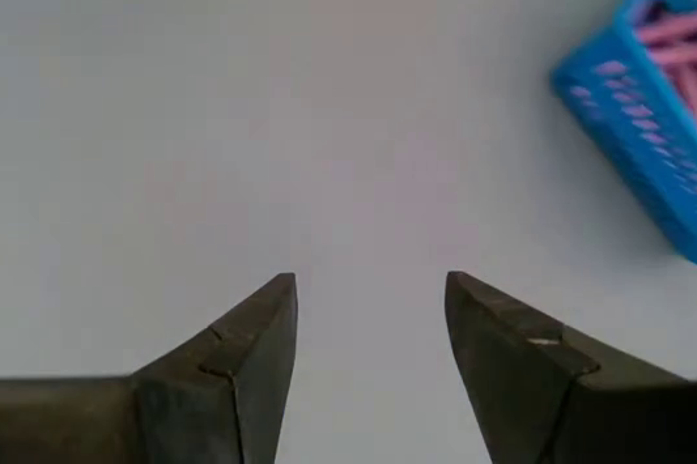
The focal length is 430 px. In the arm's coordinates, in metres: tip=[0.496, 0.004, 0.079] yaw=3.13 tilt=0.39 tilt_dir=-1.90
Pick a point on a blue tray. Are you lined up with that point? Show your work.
Blue tray: pixel (646, 139)
Where the gripper would land: (333, 270)
Offset right in the picture ≈ 0.124 m
Offset up in the picture ≈ 0.055 m
Picture right, in the arm's axes = (cos(yaw), sin(yaw)) = (cos(3.13), sin(3.13)) = (-1.000, 0.012)
Picture up, in the arm's axes = (-sin(yaw), cos(yaw)) = (-0.012, -1.000)
Move = offset right × picture right + offset up × picture up = 0.124 × (-1.000, 0.012) + 0.055 × (-0.012, -1.000) = (-0.125, -0.054) m
New position = tip + move = (0.496, 0.004) + (-0.125, -0.054) = (0.371, -0.050) m
Distance to move = √((-0.125)² + (-0.054)²) = 0.136 m
Lined up (within 0.02 m)? 0.136 ≥ 0.02, so no
